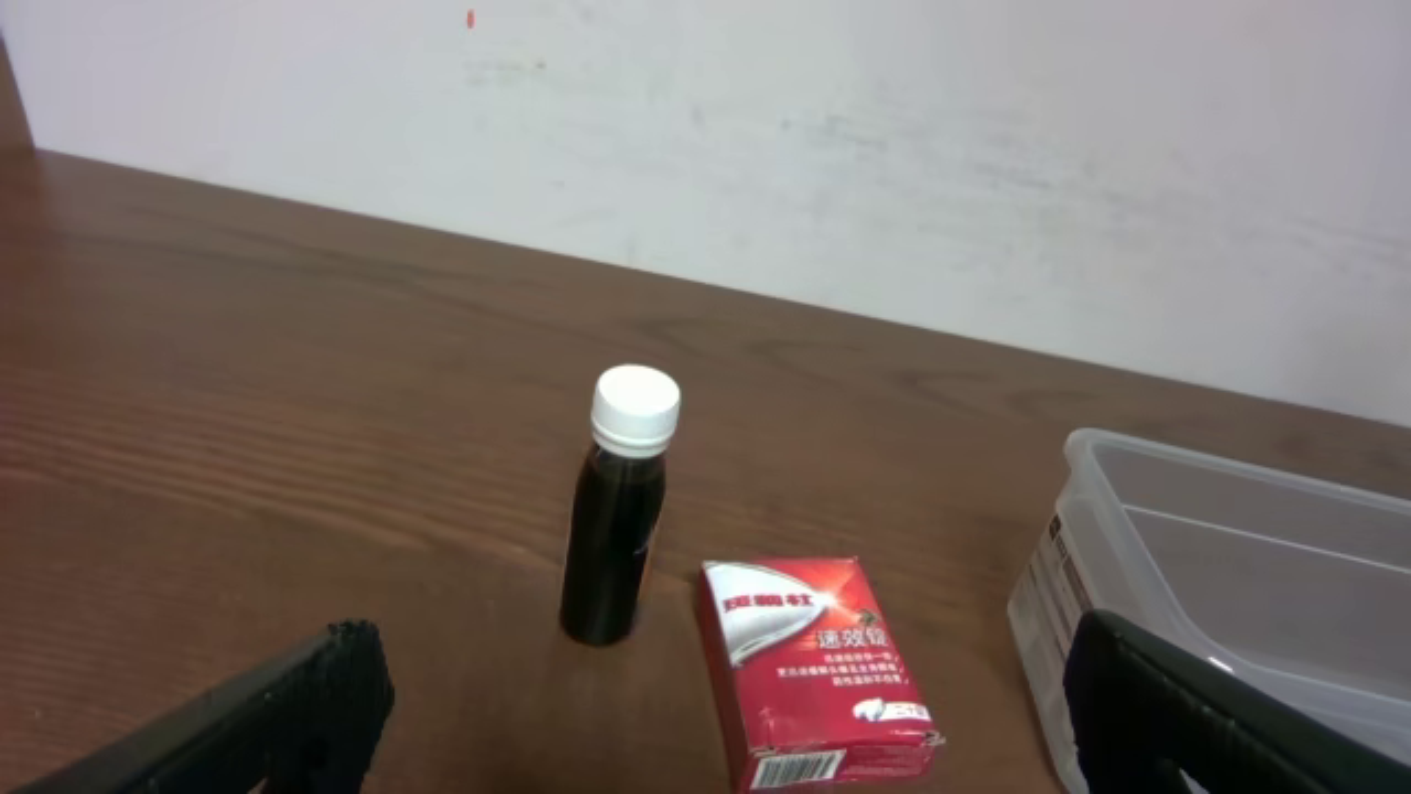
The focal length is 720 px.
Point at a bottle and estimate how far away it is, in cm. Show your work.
Location: (620, 495)
Endpoints: (576, 497), (659, 513)
Apparent size = sqrt((659 - 576)^2 + (513 - 497)^2) = 85 px
Real size ≈ 3.0 cm
Distance from the camera = focal length * real size / apparent size = 720 * 3.0 / 85 = 25.4 cm
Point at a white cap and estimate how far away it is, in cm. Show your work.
Location: (640, 395)
Endpoints: (626, 454), (643, 367)
Apparent size = sqrt((643 - 626)^2 + (454 - 367)^2) = 89 px
Real size ≈ 3.0 cm
Distance from the camera = focal length * real size / apparent size = 720 * 3.0 / 89 = 24.3 cm
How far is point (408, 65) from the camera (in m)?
0.52
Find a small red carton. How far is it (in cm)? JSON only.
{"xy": [825, 717], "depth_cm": 24.4}
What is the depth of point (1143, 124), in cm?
51.7
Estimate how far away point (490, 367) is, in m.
0.44
